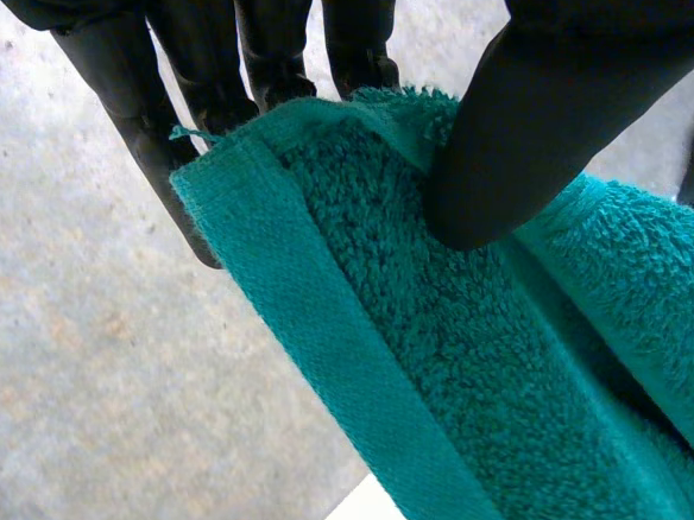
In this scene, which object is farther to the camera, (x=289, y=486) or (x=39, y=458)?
(x=289, y=486)

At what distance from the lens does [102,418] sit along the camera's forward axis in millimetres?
595

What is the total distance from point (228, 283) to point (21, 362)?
272 mm

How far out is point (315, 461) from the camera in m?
0.689

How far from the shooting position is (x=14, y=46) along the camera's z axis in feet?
1.968

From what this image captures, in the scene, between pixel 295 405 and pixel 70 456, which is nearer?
pixel 70 456

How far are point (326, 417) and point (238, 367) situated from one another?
6.12 inches

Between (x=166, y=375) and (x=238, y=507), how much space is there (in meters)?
0.210

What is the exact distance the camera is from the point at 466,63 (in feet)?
2.872

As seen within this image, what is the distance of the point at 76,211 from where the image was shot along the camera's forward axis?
0.609m

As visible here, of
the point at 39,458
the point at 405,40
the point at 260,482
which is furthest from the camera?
the point at 405,40

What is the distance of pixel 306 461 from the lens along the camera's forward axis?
0.684m

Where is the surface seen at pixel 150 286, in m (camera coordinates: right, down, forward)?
(-0.269, 0.037, 0.632)

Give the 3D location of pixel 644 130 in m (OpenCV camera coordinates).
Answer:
(0.483, -0.211, 0.757)

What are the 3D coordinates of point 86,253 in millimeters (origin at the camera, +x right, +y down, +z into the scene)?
(-344, -9, 608)

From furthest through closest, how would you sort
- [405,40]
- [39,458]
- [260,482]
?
[405,40], [260,482], [39,458]

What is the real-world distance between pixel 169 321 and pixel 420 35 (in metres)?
0.657

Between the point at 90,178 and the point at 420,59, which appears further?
the point at 420,59

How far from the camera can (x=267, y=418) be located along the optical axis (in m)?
0.671

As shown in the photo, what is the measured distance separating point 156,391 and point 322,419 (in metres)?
0.243

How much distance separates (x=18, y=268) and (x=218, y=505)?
40.7 centimetres

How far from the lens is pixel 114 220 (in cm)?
62.5

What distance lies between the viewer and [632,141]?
75.1cm
